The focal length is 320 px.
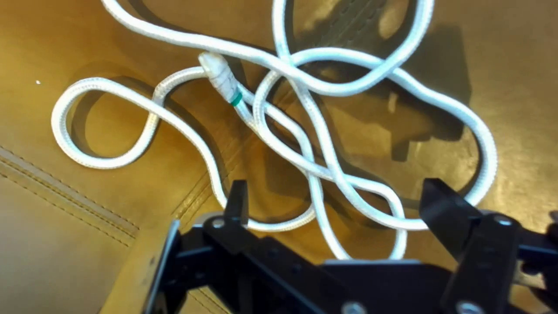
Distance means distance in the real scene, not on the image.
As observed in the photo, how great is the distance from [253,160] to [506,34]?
13.8 cm

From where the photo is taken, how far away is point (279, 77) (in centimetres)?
16.3

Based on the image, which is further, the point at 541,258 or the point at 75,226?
the point at 75,226

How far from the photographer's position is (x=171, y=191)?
0.655 feet

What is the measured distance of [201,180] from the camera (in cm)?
19.6

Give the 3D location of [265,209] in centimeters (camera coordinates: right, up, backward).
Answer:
(-0.9, -3.2, -19.9)

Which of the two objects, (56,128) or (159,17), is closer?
(159,17)

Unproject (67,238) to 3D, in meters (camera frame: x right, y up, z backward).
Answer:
(-0.131, -0.050, -0.198)

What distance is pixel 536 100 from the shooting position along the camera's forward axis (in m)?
0.15

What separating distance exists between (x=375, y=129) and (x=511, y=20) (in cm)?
7.4

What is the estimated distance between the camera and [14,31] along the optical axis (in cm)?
17.6

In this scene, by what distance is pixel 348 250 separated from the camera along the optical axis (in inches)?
7.98

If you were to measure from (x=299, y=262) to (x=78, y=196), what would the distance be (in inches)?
6.74

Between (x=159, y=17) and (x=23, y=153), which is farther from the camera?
(x=23, y=153)

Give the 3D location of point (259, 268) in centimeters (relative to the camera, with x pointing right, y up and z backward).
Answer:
(-0.5, -3.0, -8.6)

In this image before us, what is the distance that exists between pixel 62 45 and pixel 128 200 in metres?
0.10

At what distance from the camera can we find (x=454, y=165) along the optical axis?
0.17 metres

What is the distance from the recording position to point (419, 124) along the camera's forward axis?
16.6 cm

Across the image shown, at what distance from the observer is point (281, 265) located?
0.09 metres

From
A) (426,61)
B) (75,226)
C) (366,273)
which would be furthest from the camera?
(75,226)

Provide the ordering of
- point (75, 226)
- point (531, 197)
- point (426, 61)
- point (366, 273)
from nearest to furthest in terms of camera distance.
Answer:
point (366, 273) < point (426, 61) < point (531, 197) < point (75, 226)

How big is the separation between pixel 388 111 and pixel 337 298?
117 mm

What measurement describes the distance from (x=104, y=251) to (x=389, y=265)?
0.18 metres
